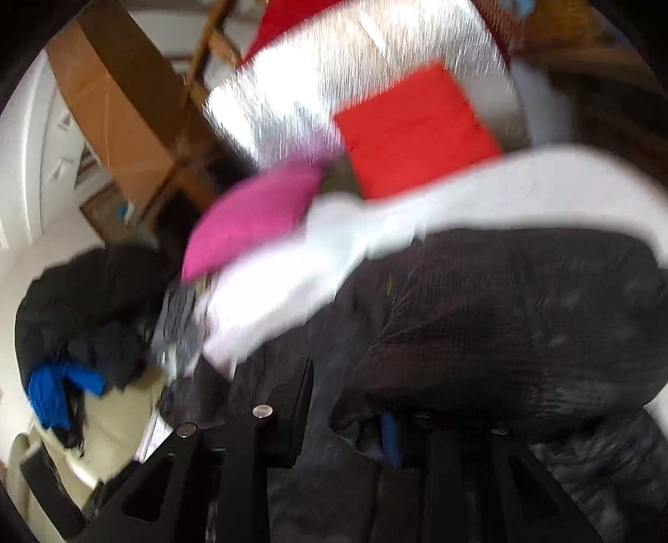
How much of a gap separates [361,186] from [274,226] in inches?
11.23

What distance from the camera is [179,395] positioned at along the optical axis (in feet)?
1.515

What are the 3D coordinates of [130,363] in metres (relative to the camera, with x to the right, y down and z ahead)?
(-0.549, 0.185, 0.498)

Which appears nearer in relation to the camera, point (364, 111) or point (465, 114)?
point (465, 114)

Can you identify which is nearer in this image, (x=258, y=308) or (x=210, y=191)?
(x=258, y=308)

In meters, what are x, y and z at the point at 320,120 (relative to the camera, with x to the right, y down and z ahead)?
(-0.058, -0.572, 0.711)

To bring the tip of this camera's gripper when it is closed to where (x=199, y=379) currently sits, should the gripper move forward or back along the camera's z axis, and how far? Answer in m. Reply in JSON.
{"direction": "forward", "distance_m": 0.234}

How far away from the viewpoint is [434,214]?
424 mm

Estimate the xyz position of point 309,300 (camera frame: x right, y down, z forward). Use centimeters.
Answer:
(-5.2, 1.2, 46.9)

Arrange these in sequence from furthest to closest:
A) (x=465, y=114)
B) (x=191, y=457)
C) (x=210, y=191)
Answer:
(x=210, y=191), (x=465, y=114), (x=191, y=457)

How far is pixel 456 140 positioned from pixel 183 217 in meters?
0.927

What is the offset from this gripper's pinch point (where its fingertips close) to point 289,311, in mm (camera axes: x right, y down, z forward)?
(-94, -3, 351)

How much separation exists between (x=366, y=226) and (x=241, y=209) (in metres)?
0.293

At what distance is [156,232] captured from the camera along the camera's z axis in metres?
0.793

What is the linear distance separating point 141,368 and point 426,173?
0.913m

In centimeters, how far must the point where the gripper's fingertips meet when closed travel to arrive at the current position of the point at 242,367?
27.1

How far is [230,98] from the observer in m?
0.659

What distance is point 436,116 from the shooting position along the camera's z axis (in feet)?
1.689

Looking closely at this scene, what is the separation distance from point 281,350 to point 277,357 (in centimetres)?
1.5

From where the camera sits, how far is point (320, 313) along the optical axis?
38.8cm

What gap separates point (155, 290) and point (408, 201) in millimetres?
708

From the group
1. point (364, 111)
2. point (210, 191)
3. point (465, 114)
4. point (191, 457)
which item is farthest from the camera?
point (210, 191)

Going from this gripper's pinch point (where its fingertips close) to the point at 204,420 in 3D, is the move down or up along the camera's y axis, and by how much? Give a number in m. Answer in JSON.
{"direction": "down", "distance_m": 0.154}

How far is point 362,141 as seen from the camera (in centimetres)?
63.8

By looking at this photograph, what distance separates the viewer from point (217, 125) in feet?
2.432

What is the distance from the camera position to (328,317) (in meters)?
0.366

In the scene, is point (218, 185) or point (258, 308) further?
point (218, 185)
